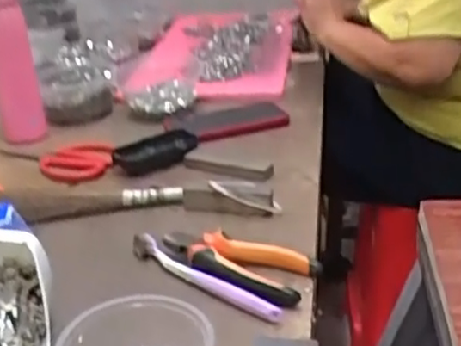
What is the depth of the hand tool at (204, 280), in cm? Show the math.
Edges: (133, 241), (281, 315)
Real size parallel to the image plane ≈ 14.8 cm
Size in pixels = √((281 − 133)² + (315 − 241)²) = 165 px
Focal length ≈ 670 px
Distance = focal length × real size ÷ size in pixels = 670 × 14.8 ÷ 165 = 60.1 cm
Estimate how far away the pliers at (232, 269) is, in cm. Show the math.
Edges: (163, 234), (301, 298)
Real size parallel to the image plane ≈ 13.7 cm
Size in pixels = √((301 − 163)² + (298 − 234)²) = 152 px
Distance = focal length × real size ÷ size in pixels = 670 × 13.7 ÷ 152 = 60.4 cm
